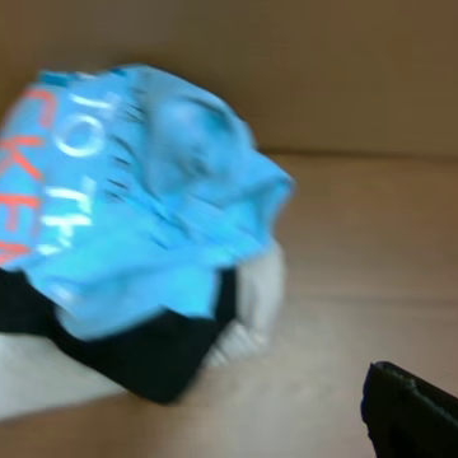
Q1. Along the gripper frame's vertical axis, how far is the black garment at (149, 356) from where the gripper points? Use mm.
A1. 160 millimetres down

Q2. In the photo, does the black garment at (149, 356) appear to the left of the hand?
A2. yes

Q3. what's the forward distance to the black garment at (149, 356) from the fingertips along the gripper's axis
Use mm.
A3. 177 millimetres

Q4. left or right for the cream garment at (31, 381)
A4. left

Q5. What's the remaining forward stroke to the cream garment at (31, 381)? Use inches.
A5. 7.2 inches

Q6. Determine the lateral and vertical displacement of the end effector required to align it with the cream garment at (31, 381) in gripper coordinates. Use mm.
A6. 115 millimetres left, 192 millimetres down

